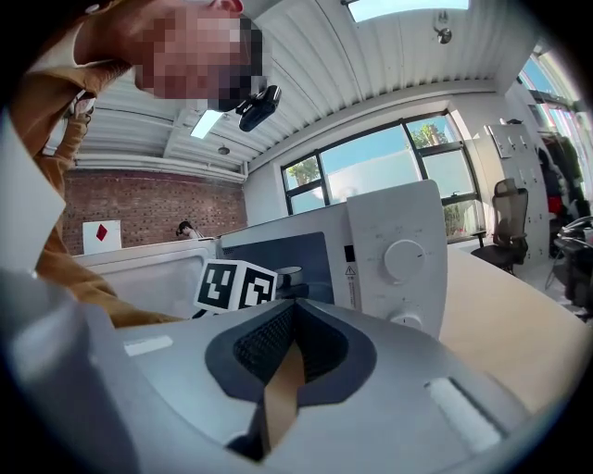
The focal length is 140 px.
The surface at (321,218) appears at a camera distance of 20 centimeters.
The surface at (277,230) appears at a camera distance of 24 centimeters.
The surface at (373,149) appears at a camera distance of 204 centimeters.
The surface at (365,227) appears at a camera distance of 14 centimeters.
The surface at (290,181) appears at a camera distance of 304 centimeters.
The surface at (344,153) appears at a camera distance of 233 centimeters.
